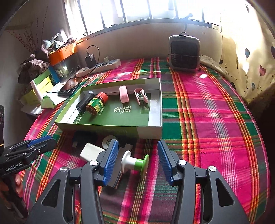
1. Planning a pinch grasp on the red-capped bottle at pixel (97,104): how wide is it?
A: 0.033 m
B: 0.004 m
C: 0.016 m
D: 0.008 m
A: 0.033 m
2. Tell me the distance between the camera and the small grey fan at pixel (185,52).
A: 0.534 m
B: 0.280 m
B: 0.280 m
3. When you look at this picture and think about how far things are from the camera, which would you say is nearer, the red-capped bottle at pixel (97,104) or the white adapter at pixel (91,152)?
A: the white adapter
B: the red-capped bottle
A: the white adapter
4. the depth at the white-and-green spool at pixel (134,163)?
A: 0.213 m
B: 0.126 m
B: 0.126 m
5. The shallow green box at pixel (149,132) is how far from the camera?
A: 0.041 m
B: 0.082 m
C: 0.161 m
C: 0.161 m
